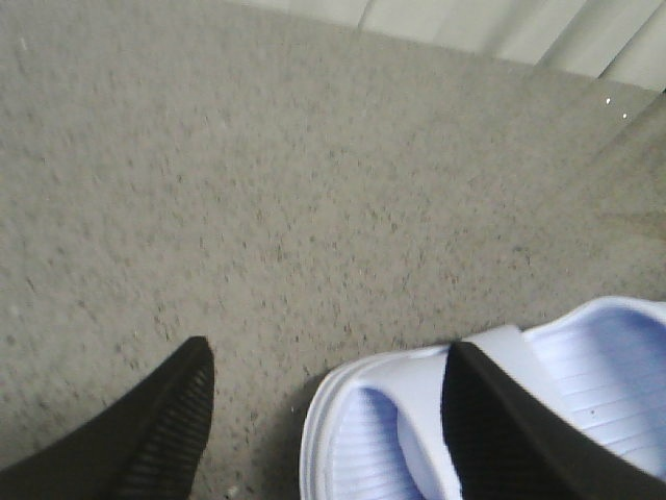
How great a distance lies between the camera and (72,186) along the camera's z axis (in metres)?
0.259

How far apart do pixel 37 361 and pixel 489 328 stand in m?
0.246

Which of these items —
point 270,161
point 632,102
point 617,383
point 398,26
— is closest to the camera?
point 617,383

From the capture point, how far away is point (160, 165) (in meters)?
0.291

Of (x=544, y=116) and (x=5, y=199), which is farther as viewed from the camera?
(x=544, y=116)

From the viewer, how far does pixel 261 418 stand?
0.230 metres

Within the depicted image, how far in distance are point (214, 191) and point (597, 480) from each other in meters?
0.257

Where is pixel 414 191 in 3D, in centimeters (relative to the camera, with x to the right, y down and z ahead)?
(5.9, -2.8, 37.5)

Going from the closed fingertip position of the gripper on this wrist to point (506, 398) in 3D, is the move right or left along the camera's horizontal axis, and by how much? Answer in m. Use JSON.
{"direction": "right", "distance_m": 0.030}

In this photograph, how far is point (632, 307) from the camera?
25.7 cm

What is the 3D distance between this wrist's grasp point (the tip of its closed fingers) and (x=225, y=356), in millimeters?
136

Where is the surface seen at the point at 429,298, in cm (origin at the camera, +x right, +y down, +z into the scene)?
(5.9, 4.3, 31.7)

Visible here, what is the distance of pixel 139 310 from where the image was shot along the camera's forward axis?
9.28 inches

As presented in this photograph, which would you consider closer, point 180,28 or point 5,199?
point 5,199

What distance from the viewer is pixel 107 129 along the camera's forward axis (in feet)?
0.949

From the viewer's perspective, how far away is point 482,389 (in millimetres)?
92

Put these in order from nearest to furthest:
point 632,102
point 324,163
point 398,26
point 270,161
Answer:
point 270,161 < point 324,163 < point 398,26 < point 632,102

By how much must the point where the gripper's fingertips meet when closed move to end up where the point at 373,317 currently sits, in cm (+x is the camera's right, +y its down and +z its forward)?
(2.3, 1.7, 17.4)

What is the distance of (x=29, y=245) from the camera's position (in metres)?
0.232

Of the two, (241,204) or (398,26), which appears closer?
(241,204)

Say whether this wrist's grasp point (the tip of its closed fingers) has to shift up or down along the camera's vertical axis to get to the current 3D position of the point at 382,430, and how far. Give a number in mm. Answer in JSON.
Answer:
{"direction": "down", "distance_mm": 47}

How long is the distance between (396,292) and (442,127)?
0.640ft

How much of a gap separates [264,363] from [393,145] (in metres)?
0.216

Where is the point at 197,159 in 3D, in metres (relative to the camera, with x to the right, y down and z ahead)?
(-0.081, -0.041, 0.304)

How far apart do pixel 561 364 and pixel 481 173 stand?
0.185m

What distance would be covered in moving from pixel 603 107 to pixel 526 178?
10.24 inches

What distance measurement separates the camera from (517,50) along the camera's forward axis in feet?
1.937
